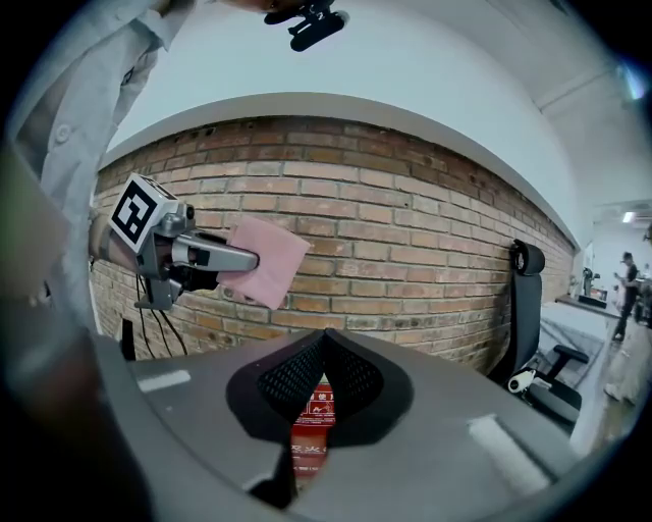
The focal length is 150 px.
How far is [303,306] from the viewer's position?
0.466m

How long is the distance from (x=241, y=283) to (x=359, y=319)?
0.397 metres

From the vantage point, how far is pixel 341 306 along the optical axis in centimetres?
47.2

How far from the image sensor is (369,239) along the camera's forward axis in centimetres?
46.3

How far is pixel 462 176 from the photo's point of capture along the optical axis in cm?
46.9

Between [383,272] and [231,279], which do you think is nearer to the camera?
[231,279]

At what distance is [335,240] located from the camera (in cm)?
45.8

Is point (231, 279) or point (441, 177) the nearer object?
point (231, 279)

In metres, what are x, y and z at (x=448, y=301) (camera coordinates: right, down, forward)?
(0.470, 0.171, 0.492)

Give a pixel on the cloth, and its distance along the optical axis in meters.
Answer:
(266, 260), 0.200 meters

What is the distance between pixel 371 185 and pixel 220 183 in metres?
0.500

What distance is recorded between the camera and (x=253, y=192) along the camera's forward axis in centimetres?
43.8

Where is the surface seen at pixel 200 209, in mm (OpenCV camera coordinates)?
(-437, -163, 430)

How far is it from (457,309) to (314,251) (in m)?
0.617

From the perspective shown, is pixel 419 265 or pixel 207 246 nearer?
pixel 207 246

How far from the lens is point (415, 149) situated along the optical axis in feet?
1.489

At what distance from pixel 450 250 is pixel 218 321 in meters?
0.879

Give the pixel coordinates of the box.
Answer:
(311, 419)

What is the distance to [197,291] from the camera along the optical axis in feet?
1.457
